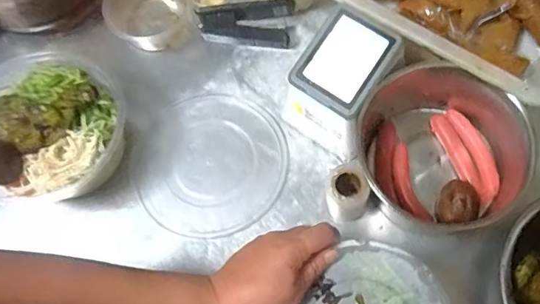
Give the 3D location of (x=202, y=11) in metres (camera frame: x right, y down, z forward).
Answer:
(-0.079, -0.172, 0.639)

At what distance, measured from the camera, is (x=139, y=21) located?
698 mm

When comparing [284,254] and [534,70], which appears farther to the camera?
[534,70]

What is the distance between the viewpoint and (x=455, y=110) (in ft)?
1.908

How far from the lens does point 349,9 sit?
1.741ft

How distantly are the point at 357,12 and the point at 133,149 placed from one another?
304 mm

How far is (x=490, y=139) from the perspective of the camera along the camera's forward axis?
0.562 meters

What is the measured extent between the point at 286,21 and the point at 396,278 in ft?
1.138

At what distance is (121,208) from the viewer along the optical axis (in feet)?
1.982

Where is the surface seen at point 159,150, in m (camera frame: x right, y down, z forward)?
(-0.123, -0.003, 0.622)

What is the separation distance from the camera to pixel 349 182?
1.681 ft

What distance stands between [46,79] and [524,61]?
542 mm

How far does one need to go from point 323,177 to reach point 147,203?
0.647 feet

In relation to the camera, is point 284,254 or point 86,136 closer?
point 284,254

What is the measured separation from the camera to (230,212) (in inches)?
23.04

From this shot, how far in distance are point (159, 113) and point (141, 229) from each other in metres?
0.141

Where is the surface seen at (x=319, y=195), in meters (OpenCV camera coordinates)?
(0.058, 0.048, 0.576)

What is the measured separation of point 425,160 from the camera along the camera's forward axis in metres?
0.578

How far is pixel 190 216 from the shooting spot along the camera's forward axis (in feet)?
1.932

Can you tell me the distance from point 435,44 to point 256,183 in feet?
0.821
